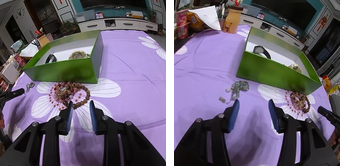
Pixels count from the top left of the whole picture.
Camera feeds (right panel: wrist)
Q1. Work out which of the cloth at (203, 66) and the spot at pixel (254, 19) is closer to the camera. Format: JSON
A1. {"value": "cloth at (203, 66)"}

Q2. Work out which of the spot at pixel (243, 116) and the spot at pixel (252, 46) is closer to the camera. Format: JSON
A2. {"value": "spot at pixel (243, 116)"}

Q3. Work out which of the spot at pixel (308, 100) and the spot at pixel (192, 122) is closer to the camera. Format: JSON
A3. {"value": "spot at pixel (192, 122)"}

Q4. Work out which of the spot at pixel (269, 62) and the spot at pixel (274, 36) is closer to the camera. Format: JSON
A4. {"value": "spot at pixel (269, 62)"}

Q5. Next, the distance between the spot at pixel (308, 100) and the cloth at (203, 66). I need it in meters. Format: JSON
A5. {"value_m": 0.359}

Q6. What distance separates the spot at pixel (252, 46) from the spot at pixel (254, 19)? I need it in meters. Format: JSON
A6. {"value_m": 1.583}

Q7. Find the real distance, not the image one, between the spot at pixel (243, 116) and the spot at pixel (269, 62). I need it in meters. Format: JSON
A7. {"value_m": 0.112}

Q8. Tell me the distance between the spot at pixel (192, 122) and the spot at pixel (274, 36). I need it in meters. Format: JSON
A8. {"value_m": 0.367}

